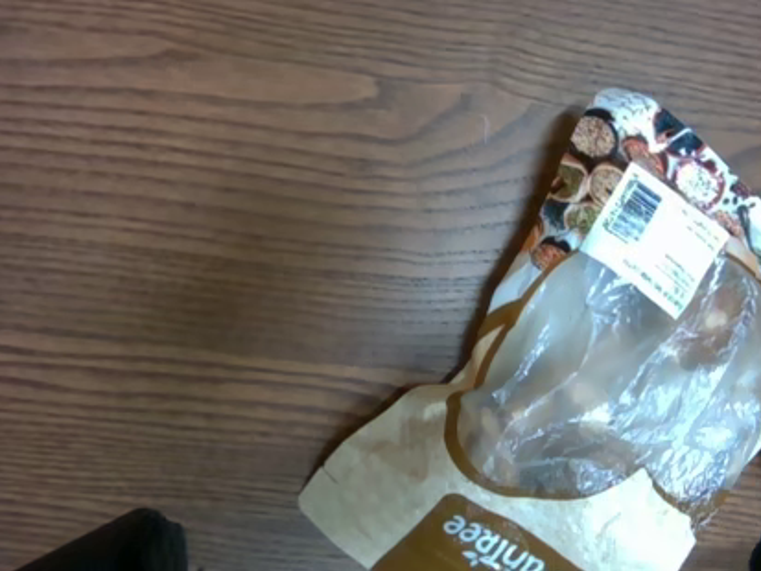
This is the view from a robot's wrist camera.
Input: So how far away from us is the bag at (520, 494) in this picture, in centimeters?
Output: The depth is 22.1 centimeters.
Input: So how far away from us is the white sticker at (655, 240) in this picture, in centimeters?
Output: The depth is 21.6 centimeters.
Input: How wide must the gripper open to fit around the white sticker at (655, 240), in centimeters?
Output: I'd put it at 4.3 centimeters.
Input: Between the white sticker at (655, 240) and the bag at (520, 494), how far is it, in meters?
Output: About 0.105 meters, straight-line.
